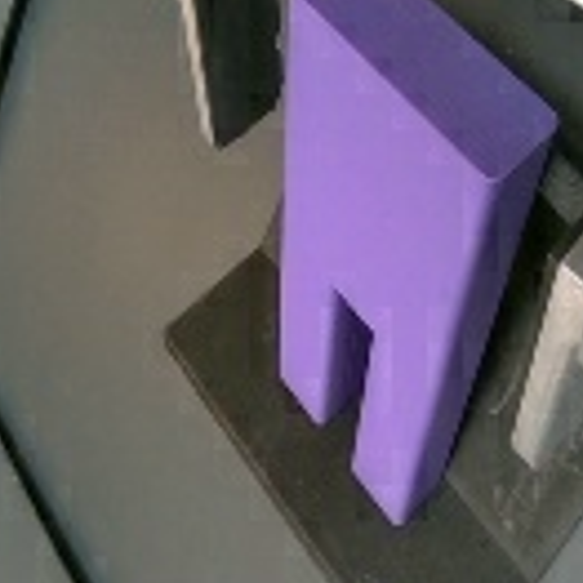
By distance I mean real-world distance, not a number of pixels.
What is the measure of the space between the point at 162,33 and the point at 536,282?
16.0 centimetres

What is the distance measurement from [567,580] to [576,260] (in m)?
0.104

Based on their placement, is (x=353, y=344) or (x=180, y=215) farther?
(x=180, y=215)

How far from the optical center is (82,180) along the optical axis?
30.1cm

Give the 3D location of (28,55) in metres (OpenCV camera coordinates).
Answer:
(-0.114, -0.077, 0.320)

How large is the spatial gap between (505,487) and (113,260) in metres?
0.175

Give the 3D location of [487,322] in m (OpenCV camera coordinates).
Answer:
(0.043, 0.005, 0.151)

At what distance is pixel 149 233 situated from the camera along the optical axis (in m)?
0.278

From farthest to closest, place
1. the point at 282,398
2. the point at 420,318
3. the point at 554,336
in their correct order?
1. the point at 282,398
2. the point at 420,318
3. the point at 554,336

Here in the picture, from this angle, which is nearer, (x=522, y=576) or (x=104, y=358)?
(x=522, y=576)

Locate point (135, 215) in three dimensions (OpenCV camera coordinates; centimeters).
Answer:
(-6.1, -2.2, 28.3)

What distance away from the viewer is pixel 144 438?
283 millimetres

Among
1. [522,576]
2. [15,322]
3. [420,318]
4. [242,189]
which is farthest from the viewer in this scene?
[15,322]

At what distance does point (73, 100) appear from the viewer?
30.3 centimetres

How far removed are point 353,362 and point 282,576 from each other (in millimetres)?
78

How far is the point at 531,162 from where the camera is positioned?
0.394 feet

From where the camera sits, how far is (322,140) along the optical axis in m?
0.147

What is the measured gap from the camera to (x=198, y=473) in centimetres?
26.6

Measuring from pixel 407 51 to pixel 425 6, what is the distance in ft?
0.036

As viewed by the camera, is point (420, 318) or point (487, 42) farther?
point (487, 42)

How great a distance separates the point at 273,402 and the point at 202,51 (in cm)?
8.7

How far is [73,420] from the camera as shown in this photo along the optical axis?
310 millimetres

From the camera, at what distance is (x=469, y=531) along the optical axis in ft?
0.625
